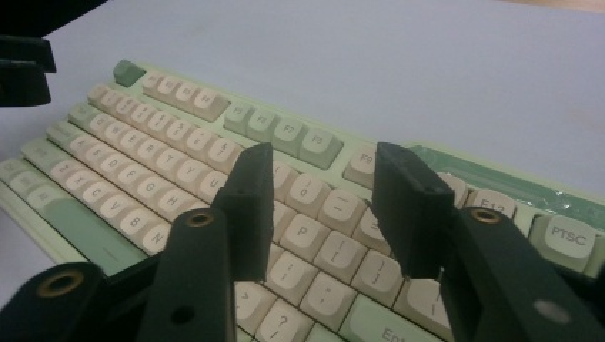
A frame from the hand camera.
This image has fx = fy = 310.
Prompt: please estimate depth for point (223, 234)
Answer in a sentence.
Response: The z-distance from the camera to point (223, 234) is 6.8 cm.

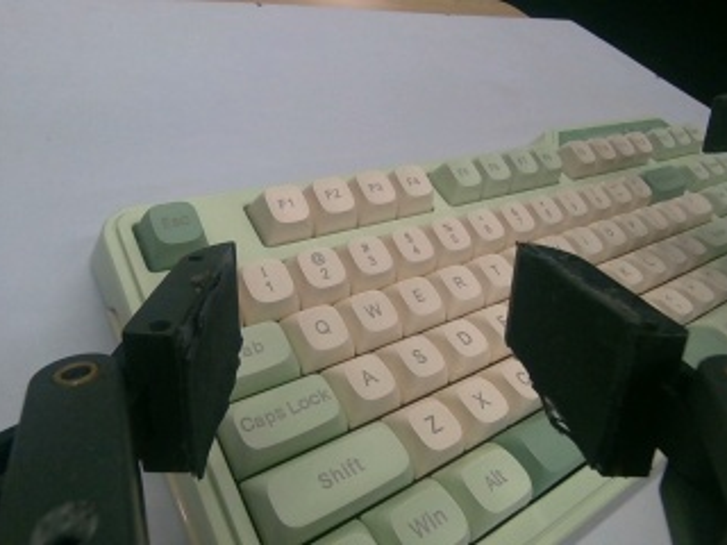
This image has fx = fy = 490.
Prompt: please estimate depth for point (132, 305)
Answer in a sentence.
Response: The z-distance from the camera to point (132, 305) is 13.2 cm.

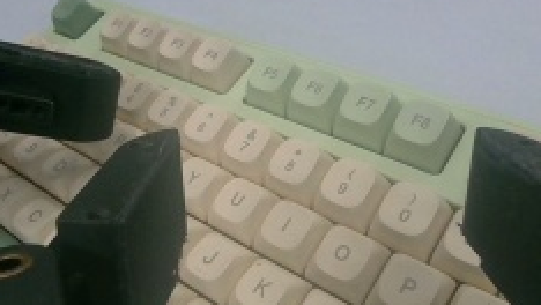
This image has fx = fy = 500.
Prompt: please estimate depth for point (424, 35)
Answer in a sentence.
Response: The z-distance from the camera to point (424, 35) is 23.0 cm.

